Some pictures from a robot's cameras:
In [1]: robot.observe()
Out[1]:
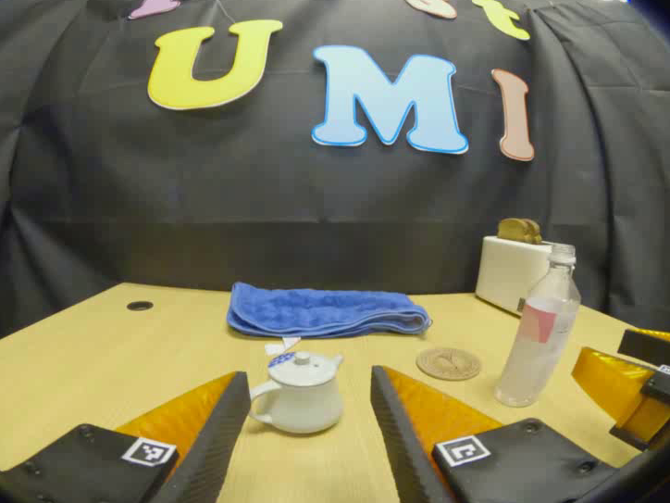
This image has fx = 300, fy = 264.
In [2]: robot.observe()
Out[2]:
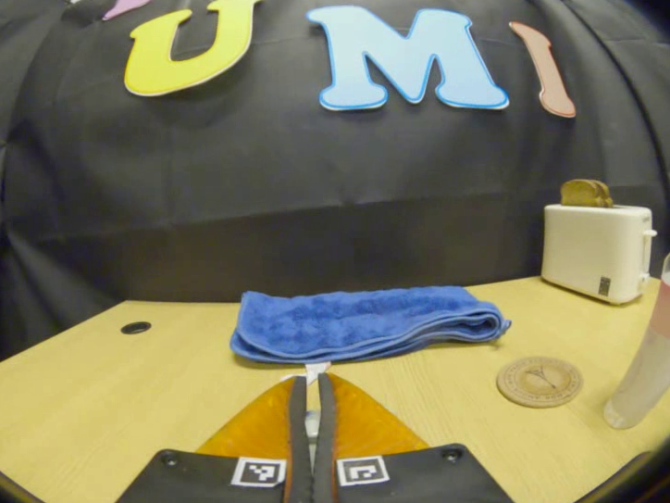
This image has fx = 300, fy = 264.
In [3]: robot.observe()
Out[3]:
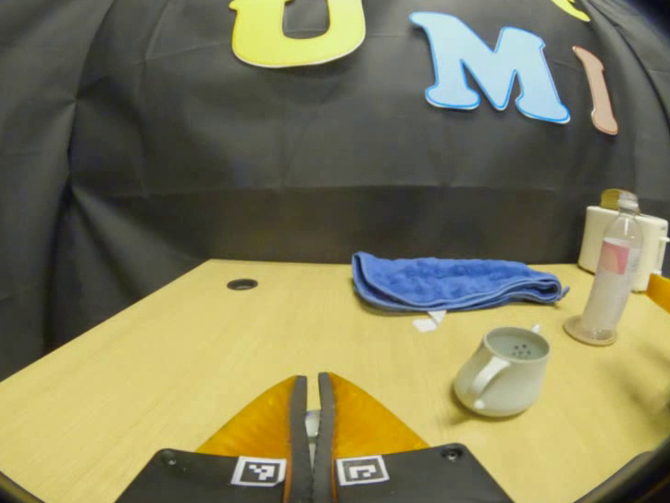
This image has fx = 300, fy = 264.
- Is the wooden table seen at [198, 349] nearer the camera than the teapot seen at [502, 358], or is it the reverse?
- The teapot.
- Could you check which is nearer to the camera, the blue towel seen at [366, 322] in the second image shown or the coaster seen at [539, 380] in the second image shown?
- The coaster.
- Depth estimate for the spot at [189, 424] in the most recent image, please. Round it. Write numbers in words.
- Eighteen centimetres.
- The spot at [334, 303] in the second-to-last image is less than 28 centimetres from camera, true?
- No.
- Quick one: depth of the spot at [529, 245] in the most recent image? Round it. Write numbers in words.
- Sixty centimetres.
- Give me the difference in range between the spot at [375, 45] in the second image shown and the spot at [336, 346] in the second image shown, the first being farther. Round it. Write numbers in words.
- Eleven centimetres.
